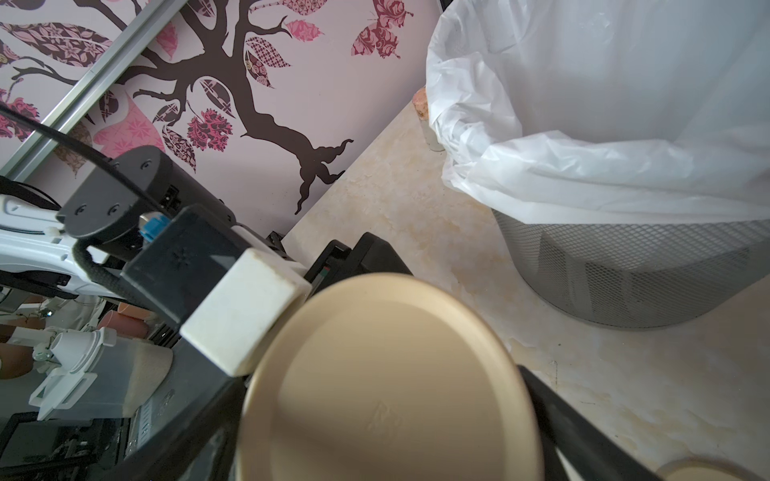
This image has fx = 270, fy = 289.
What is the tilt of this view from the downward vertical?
42 deg.
